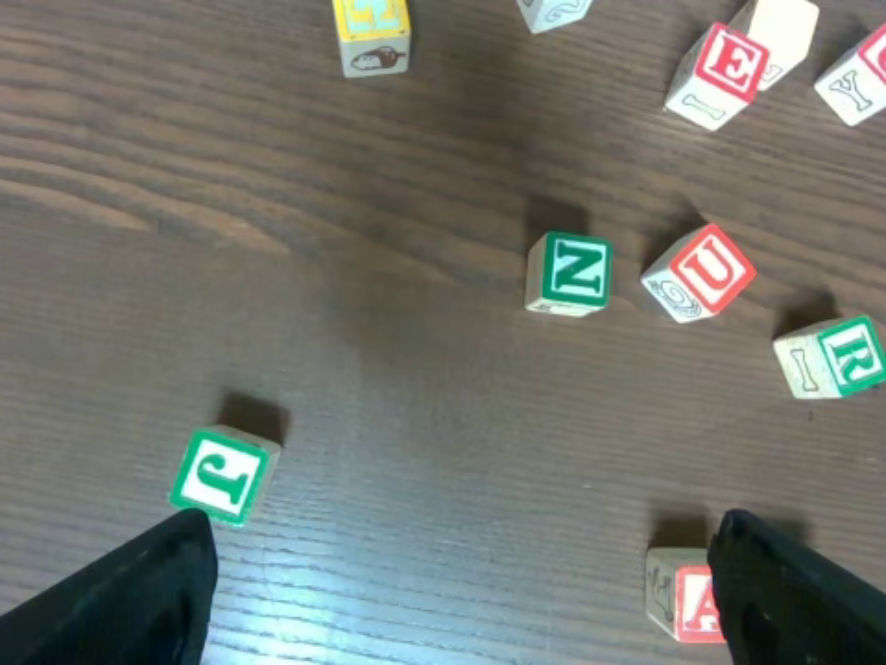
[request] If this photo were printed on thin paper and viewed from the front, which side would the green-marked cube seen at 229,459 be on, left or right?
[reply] Left.
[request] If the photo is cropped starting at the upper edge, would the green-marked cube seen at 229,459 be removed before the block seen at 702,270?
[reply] No.
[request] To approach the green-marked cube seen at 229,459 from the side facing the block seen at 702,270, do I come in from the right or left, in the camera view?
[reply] Right.
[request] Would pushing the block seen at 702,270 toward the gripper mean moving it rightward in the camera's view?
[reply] No.
